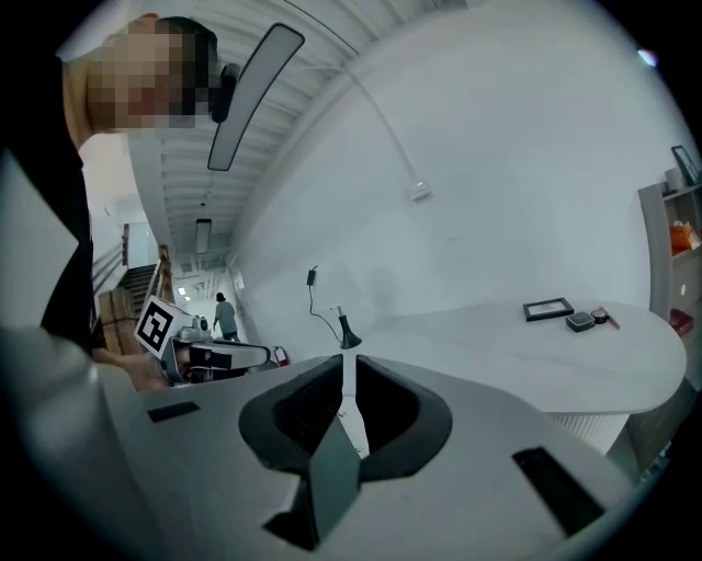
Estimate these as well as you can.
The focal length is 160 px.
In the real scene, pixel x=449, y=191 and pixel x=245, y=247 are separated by 2863 millimetres, point to point.
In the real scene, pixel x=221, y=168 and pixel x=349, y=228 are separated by 1279 millimetres, point to point.
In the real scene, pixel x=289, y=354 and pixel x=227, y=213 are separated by 2449 millimetres, point to point.
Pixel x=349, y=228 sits 1024 millimetres from the camera.
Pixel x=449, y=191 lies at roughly 625 millimetres from the camera.
